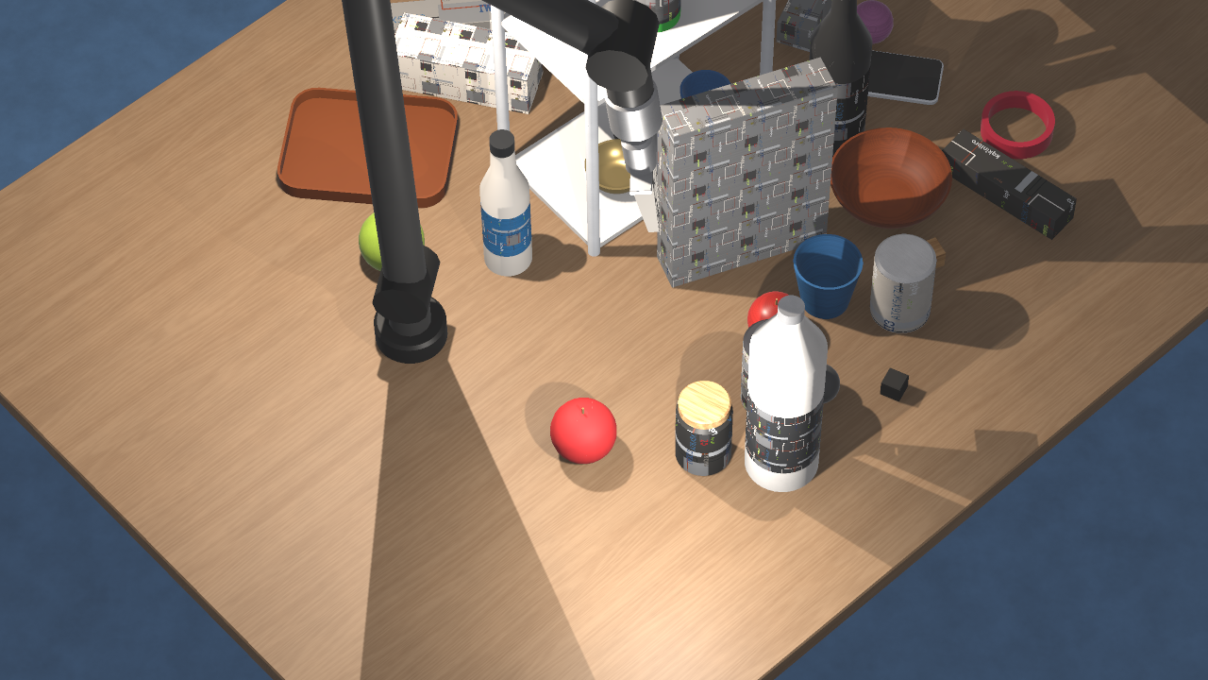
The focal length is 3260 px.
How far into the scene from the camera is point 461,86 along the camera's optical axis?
13.676ft

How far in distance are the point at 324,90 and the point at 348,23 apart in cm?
69.9

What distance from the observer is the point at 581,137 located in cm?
414.7

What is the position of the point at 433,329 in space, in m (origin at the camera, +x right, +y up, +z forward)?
(-0.206, 0.013, 3.942)

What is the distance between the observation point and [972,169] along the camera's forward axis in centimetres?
407.1

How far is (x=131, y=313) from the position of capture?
4.00 meters

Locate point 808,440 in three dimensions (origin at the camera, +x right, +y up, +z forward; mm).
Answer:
(236, -116, 3769)

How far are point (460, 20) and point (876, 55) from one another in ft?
1.77

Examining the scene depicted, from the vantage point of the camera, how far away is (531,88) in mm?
4166

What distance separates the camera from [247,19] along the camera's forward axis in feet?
17.01

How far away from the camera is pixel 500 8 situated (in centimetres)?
342.7

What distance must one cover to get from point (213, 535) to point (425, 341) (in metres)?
0.35

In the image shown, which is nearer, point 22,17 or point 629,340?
point 629,340

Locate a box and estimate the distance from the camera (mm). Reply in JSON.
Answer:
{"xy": [462, 62], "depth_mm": 4142}

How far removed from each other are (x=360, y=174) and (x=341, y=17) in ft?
0.88

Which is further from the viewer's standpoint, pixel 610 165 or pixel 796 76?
pixel 610 165

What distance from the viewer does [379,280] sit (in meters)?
3.87

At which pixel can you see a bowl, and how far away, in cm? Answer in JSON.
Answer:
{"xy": [890, 178], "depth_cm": 411.0}
